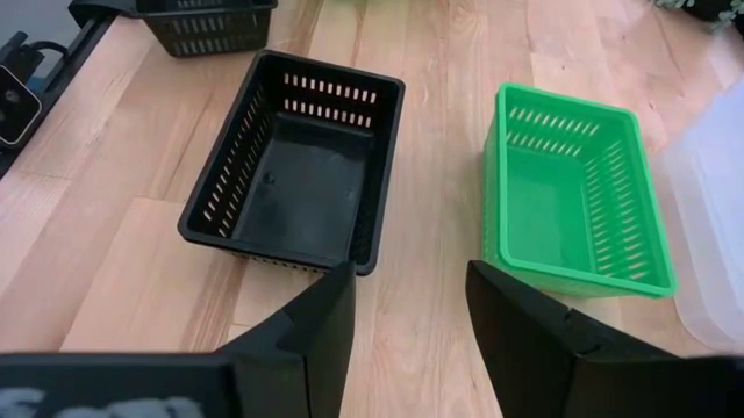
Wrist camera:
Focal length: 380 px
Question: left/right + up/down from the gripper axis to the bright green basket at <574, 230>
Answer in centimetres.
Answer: right 14.9 centimetres / down 6.5 centimetres

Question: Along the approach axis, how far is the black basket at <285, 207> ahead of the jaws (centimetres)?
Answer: ~16.9 centimetres

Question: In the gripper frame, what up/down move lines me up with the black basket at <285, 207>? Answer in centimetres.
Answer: down 4.0 centimetres

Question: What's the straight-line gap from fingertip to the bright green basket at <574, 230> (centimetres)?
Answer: ~24.5 centimetres

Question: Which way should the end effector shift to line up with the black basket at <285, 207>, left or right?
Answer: left

